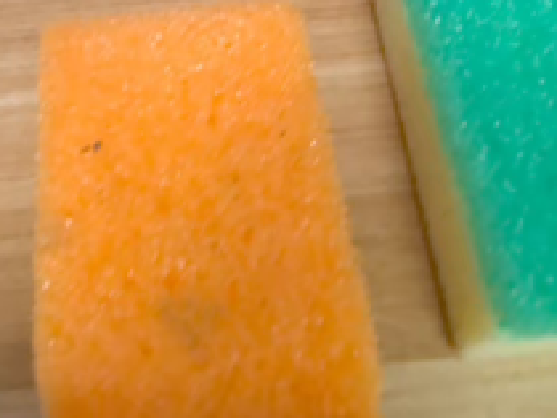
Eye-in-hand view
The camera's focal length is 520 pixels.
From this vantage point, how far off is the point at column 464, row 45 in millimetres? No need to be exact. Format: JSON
{"value_mm": 146}

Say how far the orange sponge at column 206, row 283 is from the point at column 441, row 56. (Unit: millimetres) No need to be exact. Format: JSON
{"value_mm": 83}

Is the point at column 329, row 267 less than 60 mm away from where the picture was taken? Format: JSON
{"value": false}

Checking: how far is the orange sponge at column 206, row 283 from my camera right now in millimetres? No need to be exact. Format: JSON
{"value_mm": 108}

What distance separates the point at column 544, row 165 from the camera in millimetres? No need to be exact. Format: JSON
{"value_mm": 131}

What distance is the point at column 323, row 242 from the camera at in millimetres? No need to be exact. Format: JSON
{"value_mm": 114}

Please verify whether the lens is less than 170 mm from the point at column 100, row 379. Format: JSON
{"value": true}

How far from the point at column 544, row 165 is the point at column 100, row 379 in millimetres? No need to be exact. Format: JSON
{"value_mm": 107}

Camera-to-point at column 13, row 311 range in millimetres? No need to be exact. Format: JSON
{"value_mm": 117}

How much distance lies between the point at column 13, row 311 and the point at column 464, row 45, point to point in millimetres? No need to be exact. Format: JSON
{"value_mm": 129}

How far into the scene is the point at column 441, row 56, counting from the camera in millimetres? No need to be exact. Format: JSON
{"value_mm": 144}

